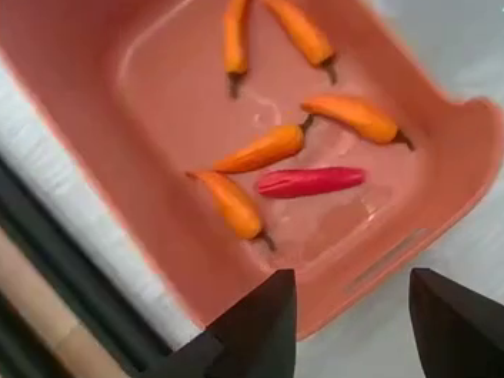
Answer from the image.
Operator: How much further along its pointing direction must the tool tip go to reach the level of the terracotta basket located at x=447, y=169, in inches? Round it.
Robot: 5in from the fingertips.
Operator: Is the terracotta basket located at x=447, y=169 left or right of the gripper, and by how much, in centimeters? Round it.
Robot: 6cm to the right, roughly.
